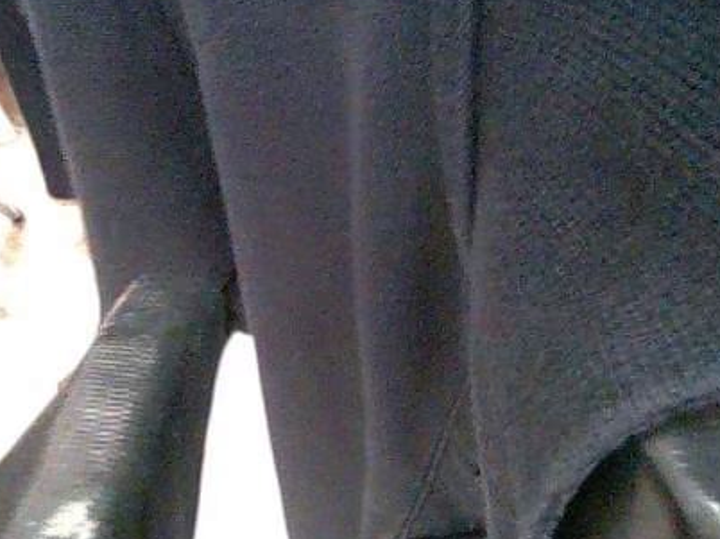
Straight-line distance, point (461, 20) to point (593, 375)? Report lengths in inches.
My estimate is 1.5in.
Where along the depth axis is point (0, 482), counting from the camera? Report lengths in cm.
I'd estimate 6.0cm.
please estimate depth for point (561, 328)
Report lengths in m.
Looks like 0.069m.
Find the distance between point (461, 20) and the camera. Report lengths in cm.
Approximately 7.4cm.
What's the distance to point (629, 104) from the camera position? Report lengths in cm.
Maybe 6.6cm.
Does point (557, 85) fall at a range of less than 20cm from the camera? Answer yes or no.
Yes
